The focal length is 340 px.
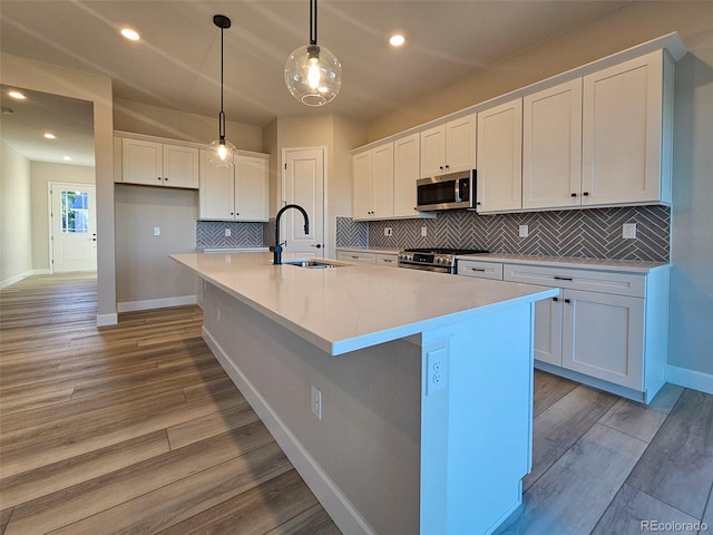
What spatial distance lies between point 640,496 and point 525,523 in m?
0.55

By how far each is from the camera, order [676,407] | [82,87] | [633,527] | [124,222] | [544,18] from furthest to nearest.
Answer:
[124,222] → [82,87] → [544,18] → [676,407] → [633,527]

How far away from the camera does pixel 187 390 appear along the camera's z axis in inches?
93.8

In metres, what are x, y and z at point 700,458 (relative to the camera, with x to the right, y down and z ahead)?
(1.65, 0.92, 1.62)

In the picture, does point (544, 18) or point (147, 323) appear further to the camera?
point (147, 323)

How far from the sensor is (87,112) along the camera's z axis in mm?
4160

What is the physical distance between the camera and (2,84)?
338cm

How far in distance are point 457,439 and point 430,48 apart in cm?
342

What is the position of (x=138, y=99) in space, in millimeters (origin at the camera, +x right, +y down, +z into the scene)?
(-2877, -2215, 4461)

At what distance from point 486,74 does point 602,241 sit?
2118 millimetres

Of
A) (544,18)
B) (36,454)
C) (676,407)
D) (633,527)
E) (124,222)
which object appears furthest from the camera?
(124,222)

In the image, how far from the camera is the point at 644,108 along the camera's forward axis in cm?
223

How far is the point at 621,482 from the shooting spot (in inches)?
58.5

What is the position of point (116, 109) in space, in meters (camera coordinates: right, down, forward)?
(-3.17, -2.08, 4.46)

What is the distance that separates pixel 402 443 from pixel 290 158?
182 inches

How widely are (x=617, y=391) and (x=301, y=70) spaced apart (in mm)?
2819

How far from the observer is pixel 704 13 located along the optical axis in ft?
7.35

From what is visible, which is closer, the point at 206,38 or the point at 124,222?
the point at 206,38

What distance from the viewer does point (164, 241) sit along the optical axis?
501 cm

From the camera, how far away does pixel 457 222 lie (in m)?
3.91

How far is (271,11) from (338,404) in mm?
2997

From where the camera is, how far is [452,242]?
3973 mm

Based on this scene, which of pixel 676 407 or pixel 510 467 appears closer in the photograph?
pixel 510 467
